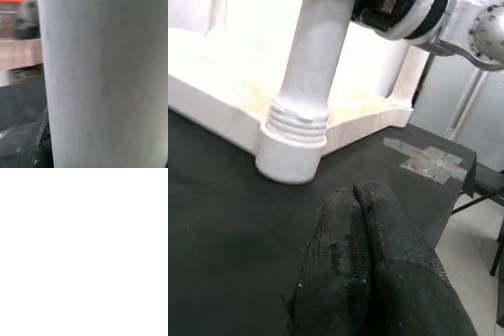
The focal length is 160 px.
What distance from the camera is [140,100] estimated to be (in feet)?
0.15

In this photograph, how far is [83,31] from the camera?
1.50 inches

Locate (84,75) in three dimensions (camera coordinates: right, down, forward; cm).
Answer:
(0.0, -0.2, 4.3)

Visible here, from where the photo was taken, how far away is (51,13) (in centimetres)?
4.1

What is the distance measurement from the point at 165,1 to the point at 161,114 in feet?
0.10

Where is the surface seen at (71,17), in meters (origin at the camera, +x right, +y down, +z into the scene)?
(-0.003, -0.016, 0.038)

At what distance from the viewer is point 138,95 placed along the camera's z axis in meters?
0.04

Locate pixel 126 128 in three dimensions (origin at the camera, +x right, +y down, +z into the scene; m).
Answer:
(0.013, 0.014, 0.048)

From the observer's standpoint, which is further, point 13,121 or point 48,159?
point 13,121

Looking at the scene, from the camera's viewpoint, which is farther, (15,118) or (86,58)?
(15,118)

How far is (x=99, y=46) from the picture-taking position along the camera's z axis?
0.04 metres

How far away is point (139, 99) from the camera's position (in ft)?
0.14

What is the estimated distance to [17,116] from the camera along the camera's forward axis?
1.226 feet

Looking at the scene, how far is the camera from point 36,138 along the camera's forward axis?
0.06 m

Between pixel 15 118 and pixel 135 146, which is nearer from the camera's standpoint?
pixel 135 146

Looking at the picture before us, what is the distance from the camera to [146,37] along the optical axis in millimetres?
38

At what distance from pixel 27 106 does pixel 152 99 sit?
405mm

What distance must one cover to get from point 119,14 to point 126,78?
0.052 ft

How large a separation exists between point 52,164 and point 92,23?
0.06 metres
